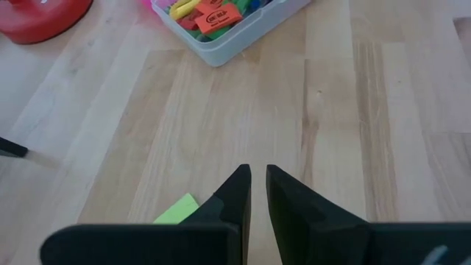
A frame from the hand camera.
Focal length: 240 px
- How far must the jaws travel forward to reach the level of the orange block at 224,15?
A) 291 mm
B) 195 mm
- B
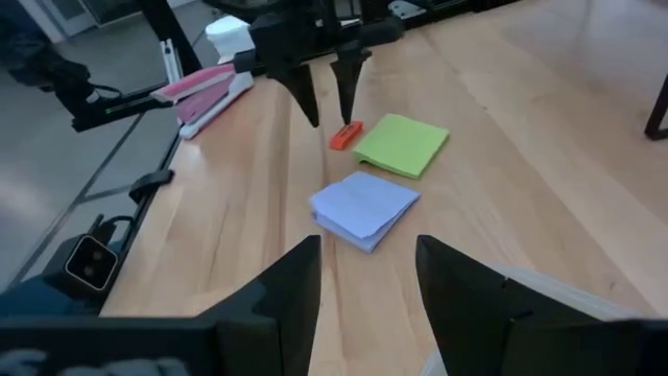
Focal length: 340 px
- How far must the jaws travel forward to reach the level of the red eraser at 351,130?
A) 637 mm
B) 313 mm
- B
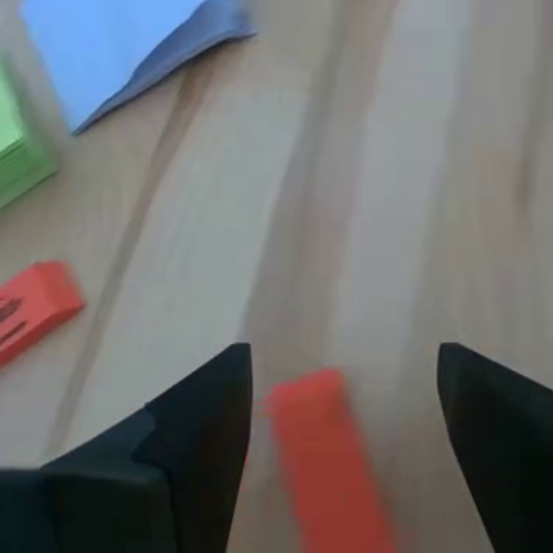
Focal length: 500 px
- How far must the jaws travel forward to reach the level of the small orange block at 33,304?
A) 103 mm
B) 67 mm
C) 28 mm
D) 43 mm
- D
